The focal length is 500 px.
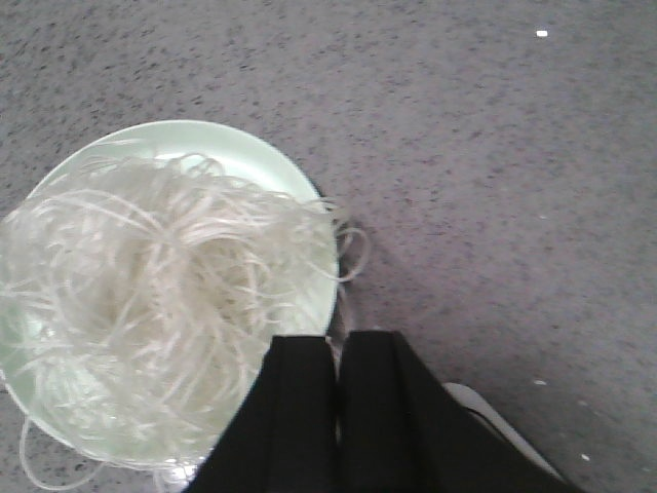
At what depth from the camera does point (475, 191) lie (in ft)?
1.016

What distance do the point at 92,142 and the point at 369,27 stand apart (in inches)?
7.61

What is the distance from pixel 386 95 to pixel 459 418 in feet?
0.909

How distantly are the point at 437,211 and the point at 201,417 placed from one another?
0.176 m

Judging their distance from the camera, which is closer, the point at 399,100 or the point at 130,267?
the point at 130,267

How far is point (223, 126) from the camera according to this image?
295mm

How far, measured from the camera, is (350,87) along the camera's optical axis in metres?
0.328

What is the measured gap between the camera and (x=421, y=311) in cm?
28.8

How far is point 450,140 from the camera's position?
31.9cm

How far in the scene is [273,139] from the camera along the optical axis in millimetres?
316

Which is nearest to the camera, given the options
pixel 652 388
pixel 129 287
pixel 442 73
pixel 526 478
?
pixel 526 478

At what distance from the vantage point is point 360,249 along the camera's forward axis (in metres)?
0.297

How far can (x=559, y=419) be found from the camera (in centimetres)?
27.3

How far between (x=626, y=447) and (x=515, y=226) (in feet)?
0.429

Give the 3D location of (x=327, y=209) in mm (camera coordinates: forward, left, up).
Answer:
(296, -2, 15)

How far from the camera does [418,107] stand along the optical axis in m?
0.325

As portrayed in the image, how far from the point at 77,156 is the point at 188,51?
10.1 centimetres

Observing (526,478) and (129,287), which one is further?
(129,287)

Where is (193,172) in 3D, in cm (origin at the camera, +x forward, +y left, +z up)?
(30.0, 7.8, 3.7)

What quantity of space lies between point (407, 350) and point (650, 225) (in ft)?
0.901

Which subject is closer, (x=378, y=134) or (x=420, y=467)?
(x=420, y=467)

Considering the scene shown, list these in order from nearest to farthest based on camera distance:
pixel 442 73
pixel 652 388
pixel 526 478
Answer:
pixel 526 478
pixel 652 388
pixel 442 73

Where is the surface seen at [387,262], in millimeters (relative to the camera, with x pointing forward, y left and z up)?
(295, -36, -16)
